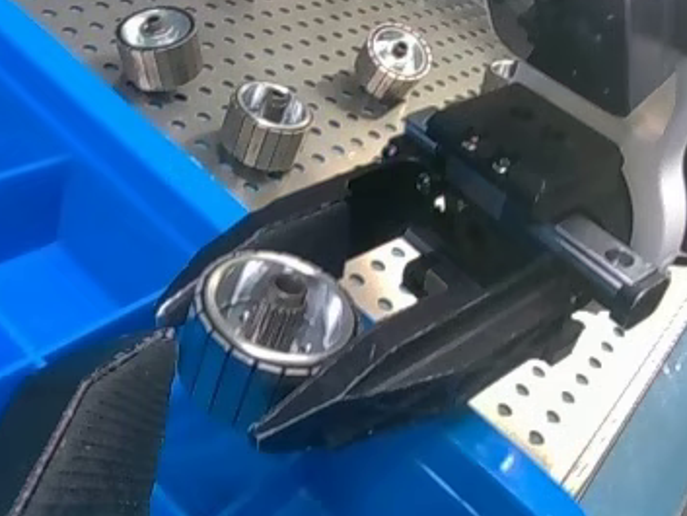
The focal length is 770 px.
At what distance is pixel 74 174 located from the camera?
22.5 cm

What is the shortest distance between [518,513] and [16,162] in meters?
0.181

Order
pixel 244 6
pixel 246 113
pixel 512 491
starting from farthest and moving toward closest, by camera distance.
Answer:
1. pixel 244 6
2. pixel 246 113
3. pixel 512 491

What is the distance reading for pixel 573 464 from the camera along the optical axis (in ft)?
0.883

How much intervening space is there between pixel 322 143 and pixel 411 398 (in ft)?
0.759

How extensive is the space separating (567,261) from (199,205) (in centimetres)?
9.6

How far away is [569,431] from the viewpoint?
28.1 cm

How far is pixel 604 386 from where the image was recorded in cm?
30.7

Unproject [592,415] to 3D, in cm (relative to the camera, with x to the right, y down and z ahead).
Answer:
(9.6, 6.1, 29.1)

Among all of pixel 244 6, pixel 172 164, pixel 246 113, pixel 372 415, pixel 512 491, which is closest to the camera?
pixel 372 415

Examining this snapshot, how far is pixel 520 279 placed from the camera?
0.544ft

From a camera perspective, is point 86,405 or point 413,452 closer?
point 86,405

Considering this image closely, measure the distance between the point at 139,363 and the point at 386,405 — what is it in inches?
2.59

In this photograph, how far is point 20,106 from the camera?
231mm

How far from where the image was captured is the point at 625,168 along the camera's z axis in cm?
17.9

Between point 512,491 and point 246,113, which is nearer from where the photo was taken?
point 512,491

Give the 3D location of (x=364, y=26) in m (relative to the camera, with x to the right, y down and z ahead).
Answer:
(0.013, -0.141, 0.475)

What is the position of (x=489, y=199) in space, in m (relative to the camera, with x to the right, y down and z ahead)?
(0.033, -0.013, 0.175)

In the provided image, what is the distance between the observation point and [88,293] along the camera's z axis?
0.233m

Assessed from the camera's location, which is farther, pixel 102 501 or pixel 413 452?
pixel 413 452

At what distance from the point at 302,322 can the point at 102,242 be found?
3.78 inches

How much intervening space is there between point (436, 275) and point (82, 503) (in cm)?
13.5

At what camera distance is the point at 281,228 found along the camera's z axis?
0.566 feet
